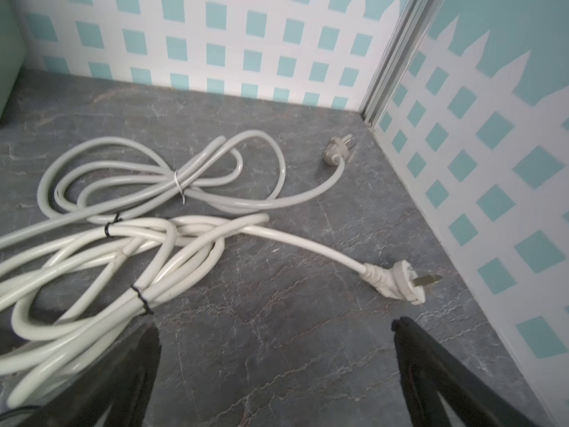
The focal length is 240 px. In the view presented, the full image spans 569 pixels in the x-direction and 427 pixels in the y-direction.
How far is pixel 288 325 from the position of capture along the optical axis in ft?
0.62

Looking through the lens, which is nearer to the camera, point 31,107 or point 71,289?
point 71,289

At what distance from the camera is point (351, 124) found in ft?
1.37

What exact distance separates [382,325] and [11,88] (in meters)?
0.47

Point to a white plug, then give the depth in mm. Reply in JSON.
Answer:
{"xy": [404, 282], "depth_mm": 208}

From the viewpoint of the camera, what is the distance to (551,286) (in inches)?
9.21

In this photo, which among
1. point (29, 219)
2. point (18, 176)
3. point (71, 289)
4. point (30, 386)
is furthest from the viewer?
point (18, 176)

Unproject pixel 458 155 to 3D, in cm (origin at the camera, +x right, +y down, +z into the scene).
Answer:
(22.7, -7.1, 32.1)

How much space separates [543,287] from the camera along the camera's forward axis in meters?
0.24

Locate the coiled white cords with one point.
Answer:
(122, 240)

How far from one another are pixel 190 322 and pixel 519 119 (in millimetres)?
363

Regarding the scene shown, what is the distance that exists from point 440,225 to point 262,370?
30.6 cm

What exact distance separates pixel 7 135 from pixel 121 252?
0.685 ft

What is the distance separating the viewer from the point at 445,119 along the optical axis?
0.34 m

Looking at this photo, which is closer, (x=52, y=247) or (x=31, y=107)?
(x=52, y=247)

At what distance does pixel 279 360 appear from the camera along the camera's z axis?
17.2 centimetres

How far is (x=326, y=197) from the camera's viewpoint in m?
0.29

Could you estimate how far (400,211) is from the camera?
0.997ft

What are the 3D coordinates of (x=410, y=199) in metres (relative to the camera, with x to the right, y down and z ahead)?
(0.166, -0.018, 0.323)
